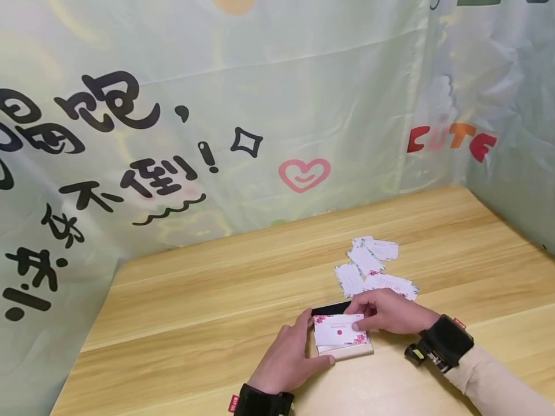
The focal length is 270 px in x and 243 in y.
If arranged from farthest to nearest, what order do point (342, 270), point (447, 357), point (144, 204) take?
1. point (144, 204)
2. point (342, 270)
3. point (447, 357)

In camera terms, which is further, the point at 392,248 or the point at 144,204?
the point at 144,204

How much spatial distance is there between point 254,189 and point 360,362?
1.509ft

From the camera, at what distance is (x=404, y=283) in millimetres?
540

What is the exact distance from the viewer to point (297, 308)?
22.02 inches

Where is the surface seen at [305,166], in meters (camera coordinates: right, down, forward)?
(0.068, -0.107, 0.628)

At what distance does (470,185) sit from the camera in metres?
0.69

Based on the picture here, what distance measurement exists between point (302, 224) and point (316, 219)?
0.04 metres

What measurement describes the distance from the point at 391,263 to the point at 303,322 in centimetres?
25.5

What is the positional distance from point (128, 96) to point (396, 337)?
654 mm

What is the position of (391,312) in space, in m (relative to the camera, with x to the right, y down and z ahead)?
(0.183, 0.187, 0.417)

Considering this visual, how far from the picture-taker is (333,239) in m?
0.69

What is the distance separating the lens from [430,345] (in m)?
0.38

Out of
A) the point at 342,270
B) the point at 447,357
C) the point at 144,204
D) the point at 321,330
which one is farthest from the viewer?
the point at 144,204

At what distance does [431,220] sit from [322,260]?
305mm

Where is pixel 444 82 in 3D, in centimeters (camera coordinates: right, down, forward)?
(35.9, -30.1, 54.6)

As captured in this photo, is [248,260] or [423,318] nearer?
[423,318]

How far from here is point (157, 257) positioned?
81.7 cm

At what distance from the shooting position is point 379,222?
0.70 meters

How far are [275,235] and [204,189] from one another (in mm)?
235

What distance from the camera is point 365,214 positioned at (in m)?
0.74

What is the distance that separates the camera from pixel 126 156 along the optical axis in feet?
1.90

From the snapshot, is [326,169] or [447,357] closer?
[447,357]
